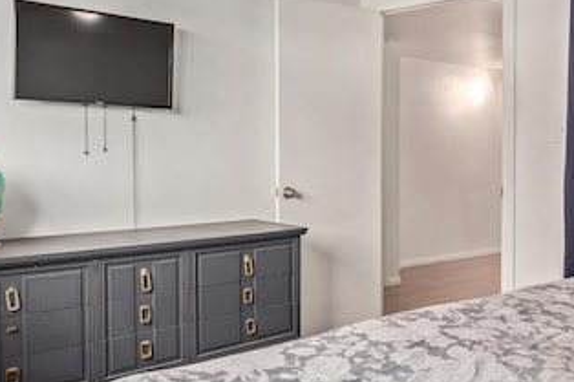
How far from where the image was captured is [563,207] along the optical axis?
3.00 metres

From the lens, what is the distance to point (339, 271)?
3.70 m

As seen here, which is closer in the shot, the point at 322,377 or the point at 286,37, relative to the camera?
the point at 322,377

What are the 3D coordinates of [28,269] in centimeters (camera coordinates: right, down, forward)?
(-97, 29, 218)

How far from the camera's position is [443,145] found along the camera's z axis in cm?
650

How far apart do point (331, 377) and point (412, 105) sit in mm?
5213

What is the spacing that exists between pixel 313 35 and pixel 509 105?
1.18 m

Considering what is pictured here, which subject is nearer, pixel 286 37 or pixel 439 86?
pixel 286 37

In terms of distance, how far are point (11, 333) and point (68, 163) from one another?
888 mm

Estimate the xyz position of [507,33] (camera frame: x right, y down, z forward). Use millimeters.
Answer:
(1212, -869, 3264)

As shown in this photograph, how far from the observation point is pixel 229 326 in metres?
2.72

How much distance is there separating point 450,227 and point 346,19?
3620 millimetres

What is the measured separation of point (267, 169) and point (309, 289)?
30.5 inches

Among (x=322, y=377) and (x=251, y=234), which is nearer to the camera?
(x=322, y=377)

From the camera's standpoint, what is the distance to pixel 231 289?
272 cm

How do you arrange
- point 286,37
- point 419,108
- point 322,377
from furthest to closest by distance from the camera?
point 419,108 → point 286,37 → point 322,377

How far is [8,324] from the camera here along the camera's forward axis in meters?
2.15

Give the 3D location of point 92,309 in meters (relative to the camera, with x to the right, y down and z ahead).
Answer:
(-0.77, 0.47, 2.33)

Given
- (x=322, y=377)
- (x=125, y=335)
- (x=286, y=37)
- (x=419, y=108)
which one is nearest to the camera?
(x=322, y=377)

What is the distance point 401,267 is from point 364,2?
3.01 meters

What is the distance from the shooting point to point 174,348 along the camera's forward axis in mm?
2561

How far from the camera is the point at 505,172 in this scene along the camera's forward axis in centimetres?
330

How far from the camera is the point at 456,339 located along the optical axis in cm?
147
